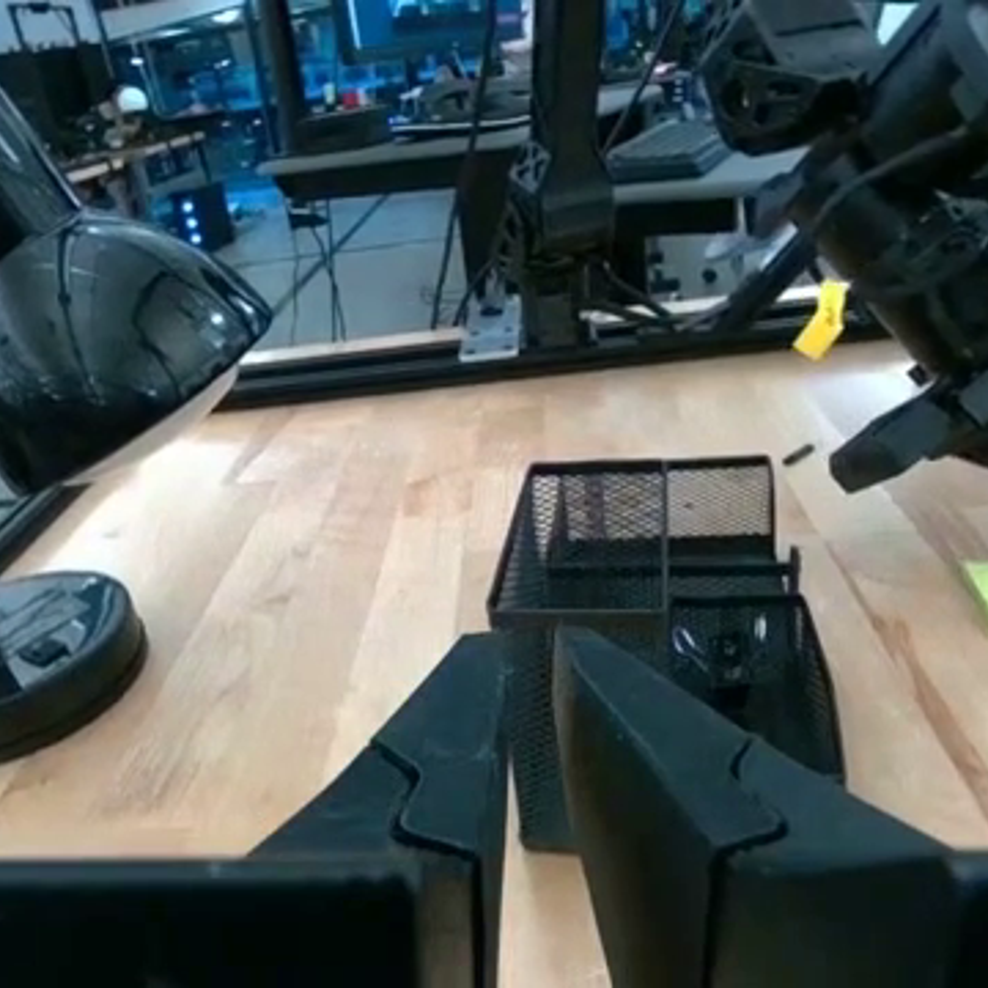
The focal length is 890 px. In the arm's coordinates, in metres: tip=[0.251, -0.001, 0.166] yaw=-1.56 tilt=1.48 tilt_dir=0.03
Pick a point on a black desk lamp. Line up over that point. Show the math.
Black desk lamp: pixel (23, 303)
Where the gripper would land: below the image
Error right in the image ≈ -0.166 m
Error up in the image ≈ 0.239 m
Image right, in the arm's axes = (cos(yaw), sin(yaw)) = (cos(-1.56), sin(-1.56)) = (0.011, -1.000)
Image up, in the arm's axes = (-sin(yaw), cos(yaw)) = (1.000, 0.011)
Move = error right × image right + error up × image up = -0.166 × (0.011, -1.000) + 0.239 × (1.000, 0.011) = (0.237, 0.169) m
New position = tip + move = (0.251, -0.001) + (0.237, 0.169) = (0.488, 0.168) m
Length of the move = √(0.237² + 0.169²) = 0.291 m
Lined up to begin with (within 0.02 m)? 0.291 ≥ 0.02, so no
